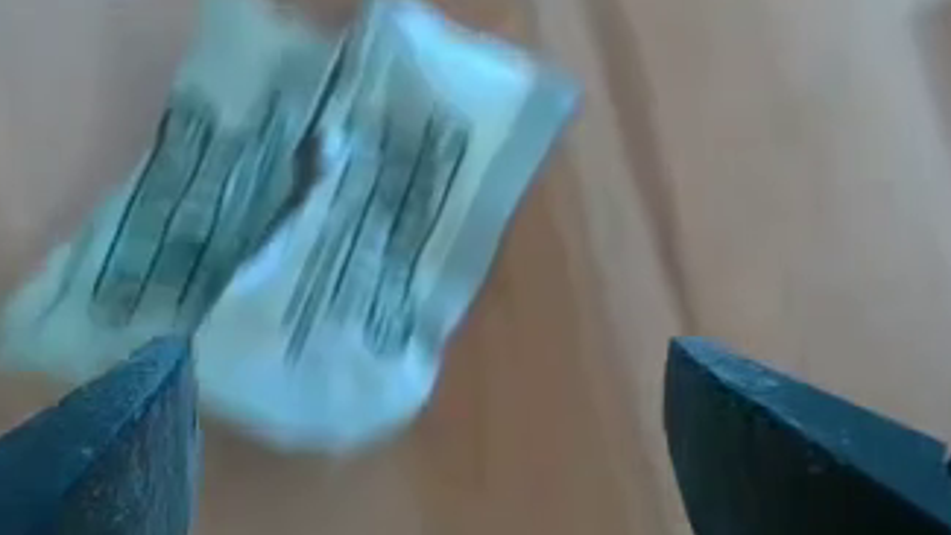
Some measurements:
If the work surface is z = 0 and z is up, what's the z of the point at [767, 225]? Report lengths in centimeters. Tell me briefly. Its height is 0.0 centimetres.
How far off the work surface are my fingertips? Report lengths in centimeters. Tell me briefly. The drop is 2.5 centimetres.
